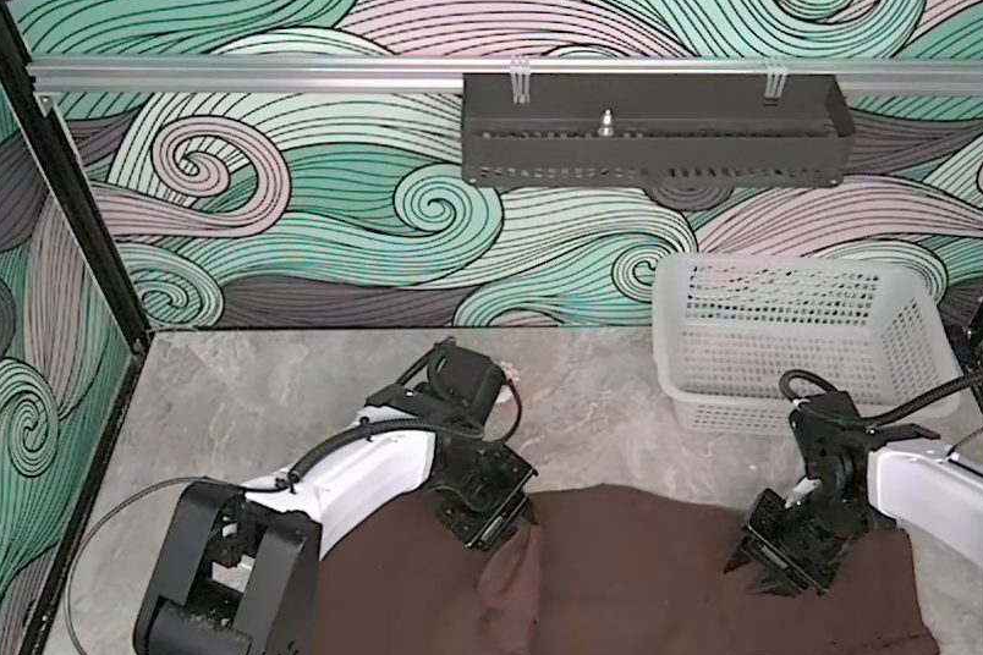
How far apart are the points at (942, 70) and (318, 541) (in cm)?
87.5
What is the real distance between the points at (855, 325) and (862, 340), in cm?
2.3
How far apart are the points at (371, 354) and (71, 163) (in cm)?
42.9
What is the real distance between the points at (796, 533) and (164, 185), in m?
0.86
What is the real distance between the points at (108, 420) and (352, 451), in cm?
71.8
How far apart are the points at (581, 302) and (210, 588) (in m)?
0.79
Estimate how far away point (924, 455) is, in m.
0.69
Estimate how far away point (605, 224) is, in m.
1.15
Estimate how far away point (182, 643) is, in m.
0.54
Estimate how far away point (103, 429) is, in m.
1.19
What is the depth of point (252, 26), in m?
0.96
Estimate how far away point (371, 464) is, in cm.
64.1
